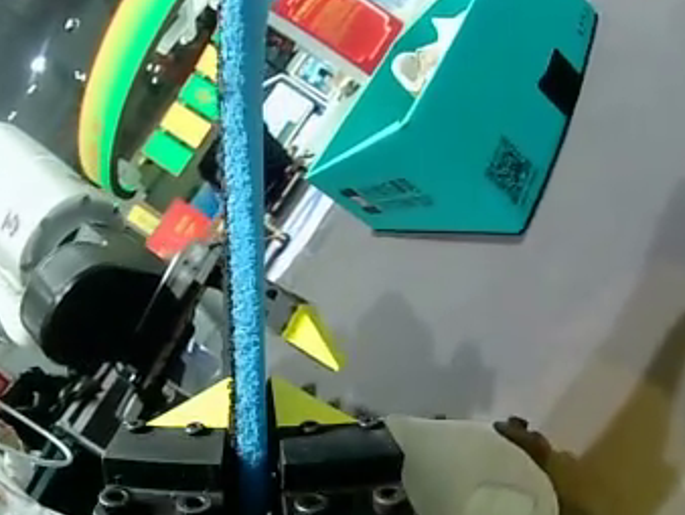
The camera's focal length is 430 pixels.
- What's the z-distance of the spot at pixel column 489, row 434 from the camera?
Options: 8.4 inches | 6.0 inches
- 6.0 inches
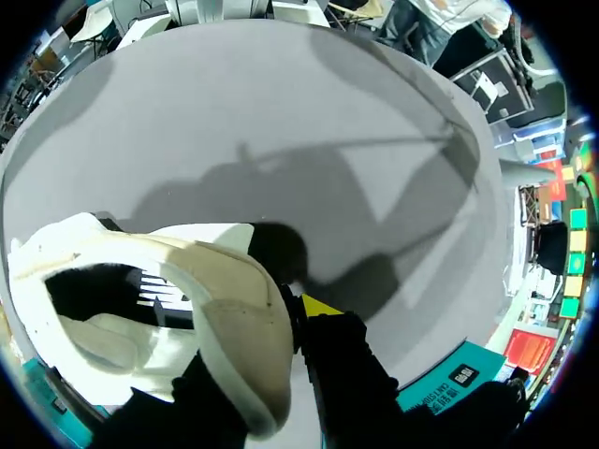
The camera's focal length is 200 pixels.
- What's the z-distance of the spot at pixel column 445, row 280 from the camera?
Options: 31.4 inches | 4.8 inches | 16.8 inches | 9.0 inches
- 9.0 inches
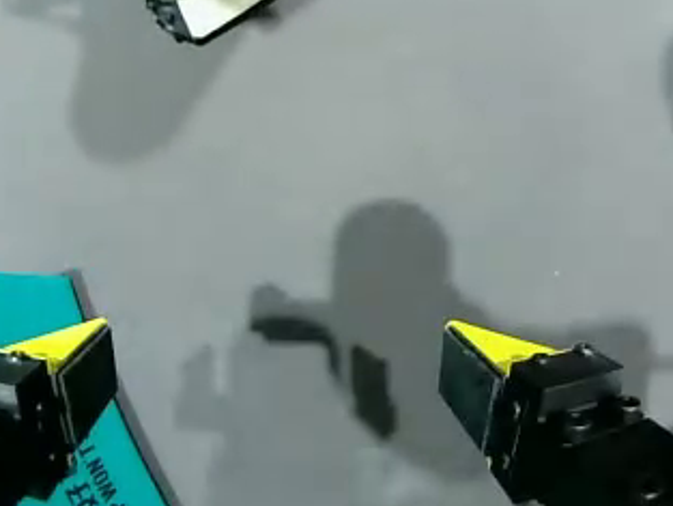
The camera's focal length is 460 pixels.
- What's the z-distance of the spot at pixel column 568, row 214 from the camera?
Options: 5.9 inches | 3.1 inches | 11.2 inches
- 11.2 inches
